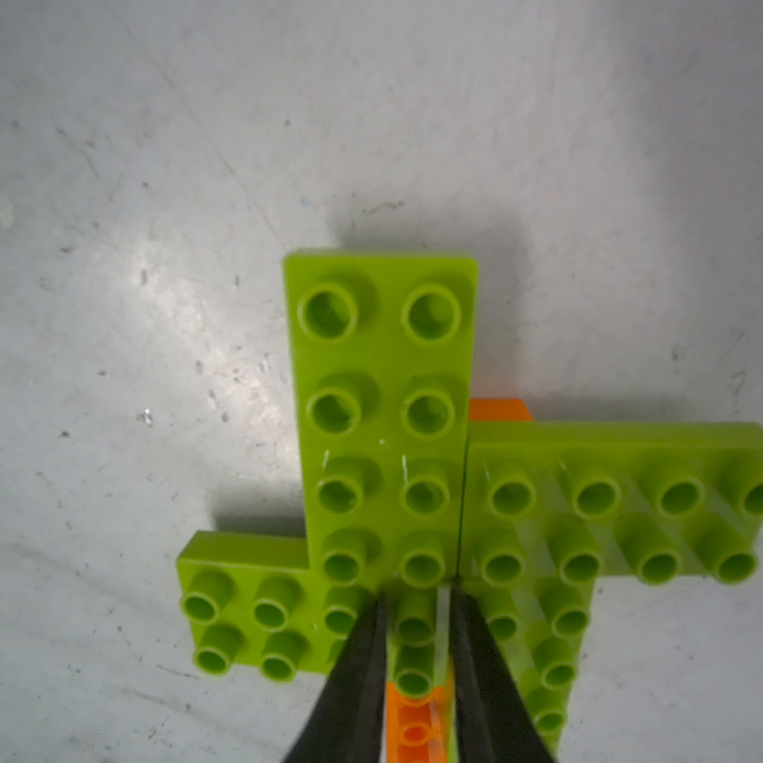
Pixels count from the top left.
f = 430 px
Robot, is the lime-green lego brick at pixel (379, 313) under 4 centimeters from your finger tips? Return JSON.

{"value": false}

